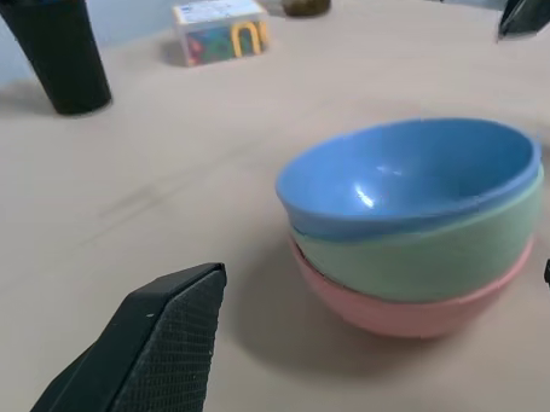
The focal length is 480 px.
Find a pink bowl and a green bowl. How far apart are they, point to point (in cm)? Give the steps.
Pink bowl: at (393, 319), depth: about 22.7 cm
Green bowl: at (449, 261), depth: about 20.6 cm
Offset across the image: about 3.6 cm
Depth offset = 22.7 - 20.6 = 2.1 cm
Straight-line distance = sqrt(offset across the image^2 + depth offset^2) = sqrt(3.6^2 + 2.1^2) = 4.2 cm
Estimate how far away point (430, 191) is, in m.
0.303
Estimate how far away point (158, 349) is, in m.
0.069
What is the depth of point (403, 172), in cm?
30.8
